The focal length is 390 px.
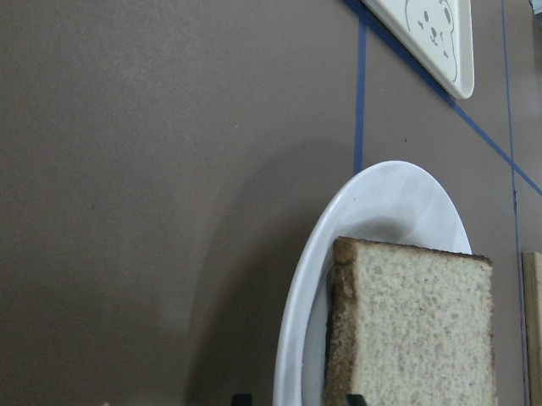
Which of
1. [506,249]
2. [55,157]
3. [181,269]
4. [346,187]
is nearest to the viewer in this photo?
[55,157]

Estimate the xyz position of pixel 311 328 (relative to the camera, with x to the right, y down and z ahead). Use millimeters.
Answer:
(19, 60, 192)

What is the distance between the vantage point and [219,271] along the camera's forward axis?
173 mm

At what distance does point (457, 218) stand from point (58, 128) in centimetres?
25.4

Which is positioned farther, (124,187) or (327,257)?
(327,257)

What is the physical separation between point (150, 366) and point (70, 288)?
42mm

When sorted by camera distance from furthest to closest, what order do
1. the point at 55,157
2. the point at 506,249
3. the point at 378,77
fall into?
the point at 506,249 > the point at 378,77 > the point at 55,157

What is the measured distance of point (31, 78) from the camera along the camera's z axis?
0.127 meters

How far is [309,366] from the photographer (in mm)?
191

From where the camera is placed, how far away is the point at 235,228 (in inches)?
7.15

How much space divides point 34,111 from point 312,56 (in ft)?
0.531

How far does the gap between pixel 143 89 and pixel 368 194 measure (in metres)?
0.122

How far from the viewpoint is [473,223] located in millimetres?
418

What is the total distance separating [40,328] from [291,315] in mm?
84

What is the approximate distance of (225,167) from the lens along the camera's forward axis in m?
0.181

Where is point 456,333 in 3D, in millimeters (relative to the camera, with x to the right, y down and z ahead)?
(98, 68, 208)

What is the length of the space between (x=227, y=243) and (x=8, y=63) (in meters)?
0.104

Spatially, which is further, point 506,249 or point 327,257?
point 506,249

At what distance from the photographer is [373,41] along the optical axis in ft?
0.965

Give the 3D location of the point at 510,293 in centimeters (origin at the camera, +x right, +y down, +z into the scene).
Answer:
(29.9, 11.1, 49.2)

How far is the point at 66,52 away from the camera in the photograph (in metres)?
0.136

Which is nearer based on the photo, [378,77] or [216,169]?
[216,169]

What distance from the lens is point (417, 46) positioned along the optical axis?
1.054 ft
